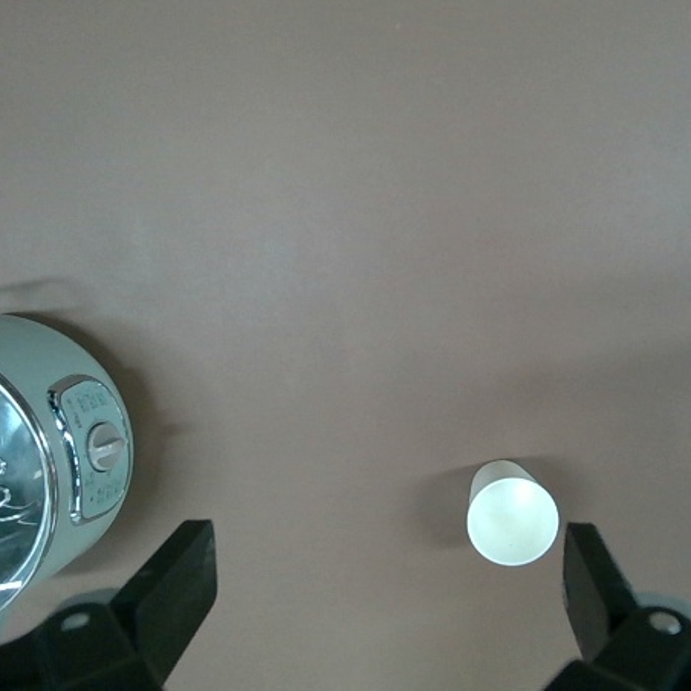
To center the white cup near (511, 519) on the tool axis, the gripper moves 82 mm to the right and 128 mm down.
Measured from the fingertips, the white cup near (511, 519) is 366 mm away.
